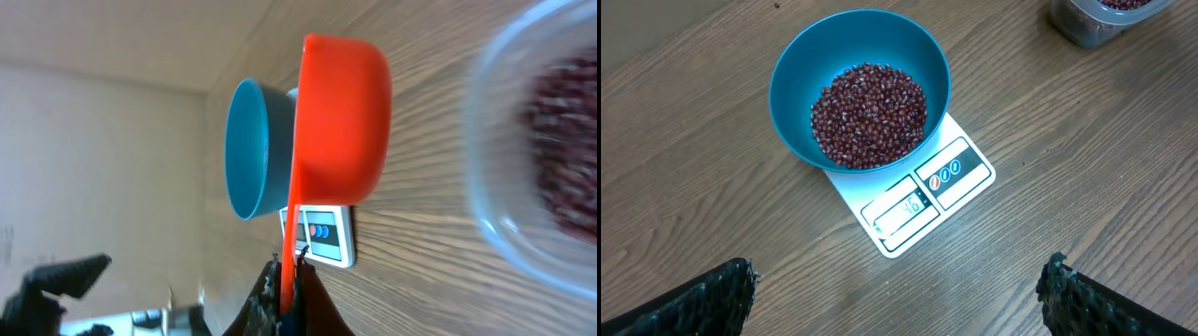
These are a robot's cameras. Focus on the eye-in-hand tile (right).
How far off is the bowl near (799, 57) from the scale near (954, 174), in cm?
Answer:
20.2 centimeters.
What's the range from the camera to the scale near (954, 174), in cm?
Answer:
33.4 centimeters.
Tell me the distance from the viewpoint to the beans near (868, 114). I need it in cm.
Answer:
31.6 centimeters.
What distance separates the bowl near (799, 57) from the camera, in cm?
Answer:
30.6 centimeters.
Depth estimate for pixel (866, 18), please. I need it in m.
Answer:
0.304 meters.
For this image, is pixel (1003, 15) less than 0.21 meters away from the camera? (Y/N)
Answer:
N.
